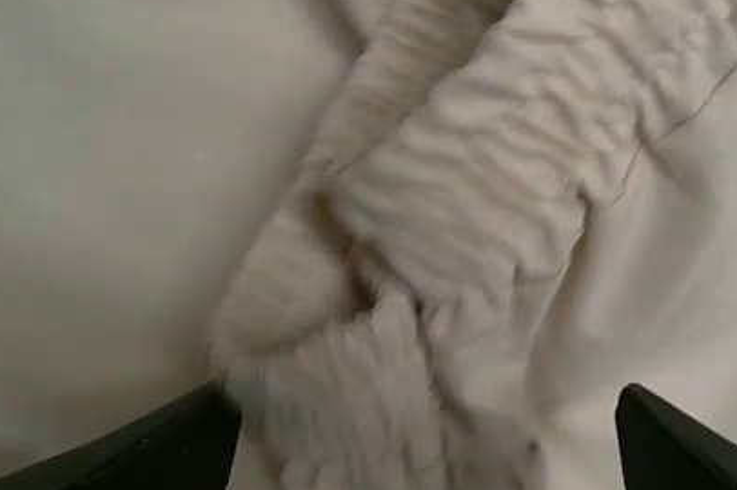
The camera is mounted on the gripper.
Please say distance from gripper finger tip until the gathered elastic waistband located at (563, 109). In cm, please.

6.5

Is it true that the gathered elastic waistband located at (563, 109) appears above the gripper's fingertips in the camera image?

yes

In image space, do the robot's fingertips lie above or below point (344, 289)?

below

